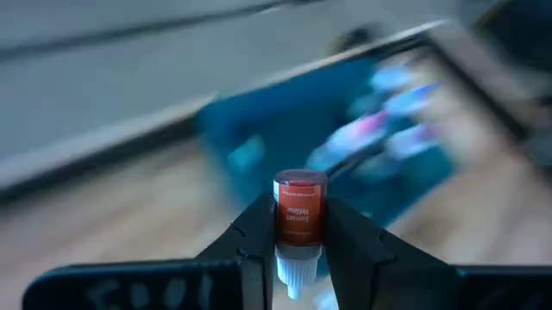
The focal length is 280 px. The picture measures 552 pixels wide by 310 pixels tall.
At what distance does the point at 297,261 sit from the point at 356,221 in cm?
2.3

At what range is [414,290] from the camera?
0.146ft

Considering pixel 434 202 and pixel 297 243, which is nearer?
pixel 297 243

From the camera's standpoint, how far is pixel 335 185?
327 millimetres

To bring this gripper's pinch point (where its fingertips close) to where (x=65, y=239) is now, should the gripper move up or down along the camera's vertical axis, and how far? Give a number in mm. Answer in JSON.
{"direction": "down", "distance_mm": 47}

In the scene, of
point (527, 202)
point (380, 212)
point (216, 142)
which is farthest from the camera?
point (527, 202)

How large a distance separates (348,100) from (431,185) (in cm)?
16.0

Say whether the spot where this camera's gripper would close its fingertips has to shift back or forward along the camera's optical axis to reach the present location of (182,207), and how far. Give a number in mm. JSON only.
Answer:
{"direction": "forward", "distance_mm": 154}

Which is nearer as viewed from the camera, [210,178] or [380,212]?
[210,178]

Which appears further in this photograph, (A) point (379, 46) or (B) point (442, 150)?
(A) point (379, 46)

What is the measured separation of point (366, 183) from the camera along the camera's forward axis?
343 mm

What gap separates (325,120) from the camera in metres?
0.37

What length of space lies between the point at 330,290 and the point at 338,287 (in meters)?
0.21

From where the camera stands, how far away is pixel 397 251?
0.209 ft

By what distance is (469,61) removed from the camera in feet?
1.86

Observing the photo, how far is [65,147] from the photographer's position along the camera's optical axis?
0.25 m

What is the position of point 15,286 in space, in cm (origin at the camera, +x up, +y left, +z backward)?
(-9.4, 19.2, -20.2)

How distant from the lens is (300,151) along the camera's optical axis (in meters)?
0.33

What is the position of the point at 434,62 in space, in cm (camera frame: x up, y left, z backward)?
(18.6, -30.3, -53.8)

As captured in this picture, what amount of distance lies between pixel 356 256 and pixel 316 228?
0.079 ft

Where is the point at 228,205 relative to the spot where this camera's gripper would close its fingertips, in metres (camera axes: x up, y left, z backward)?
(-0.028, 0.059, -0.169)

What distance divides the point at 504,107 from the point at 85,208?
668mm

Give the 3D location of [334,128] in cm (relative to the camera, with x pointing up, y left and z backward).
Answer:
(3.8, -7.4, -36.8)

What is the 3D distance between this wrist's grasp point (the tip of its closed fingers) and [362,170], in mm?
238

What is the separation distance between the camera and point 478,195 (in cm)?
39.9

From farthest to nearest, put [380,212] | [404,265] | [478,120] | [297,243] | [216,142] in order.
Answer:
[478,120] > [380,212] > [216,142] > [297,243] > [404,265]
